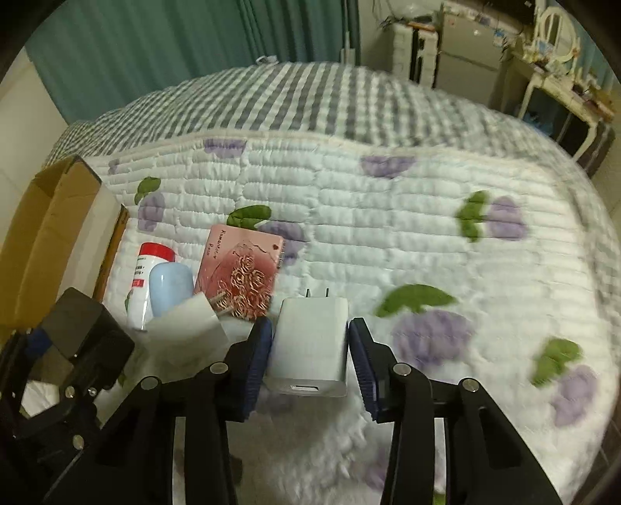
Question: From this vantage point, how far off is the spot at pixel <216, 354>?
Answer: 155 mm

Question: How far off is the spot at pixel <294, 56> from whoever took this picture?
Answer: 1420 mm

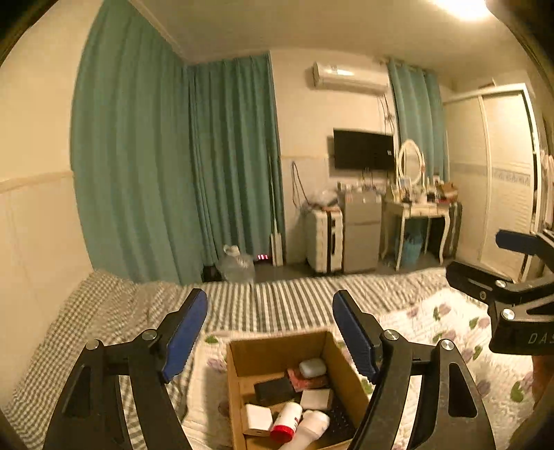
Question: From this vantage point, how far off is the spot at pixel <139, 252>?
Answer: 1116 mm

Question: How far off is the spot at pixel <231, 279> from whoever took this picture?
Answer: 1683 mm

